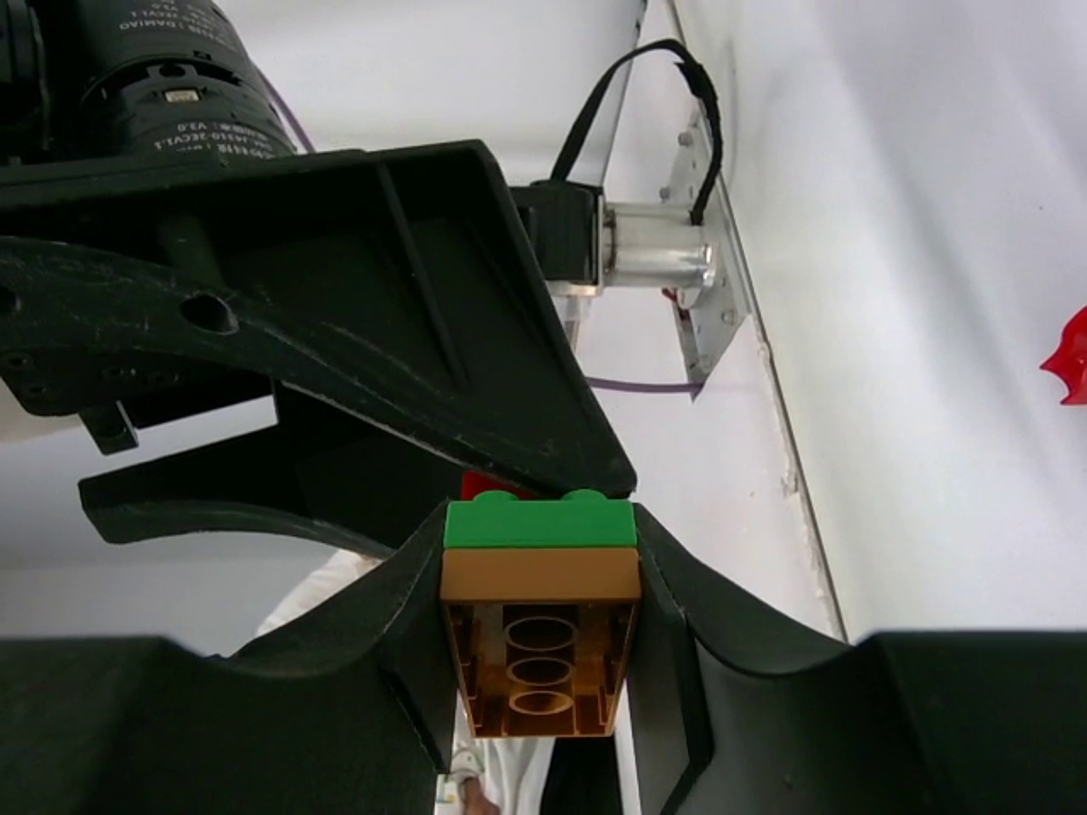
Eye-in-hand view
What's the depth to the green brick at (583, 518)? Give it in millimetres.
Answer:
112 mm
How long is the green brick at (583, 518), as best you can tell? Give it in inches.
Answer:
1.2 in
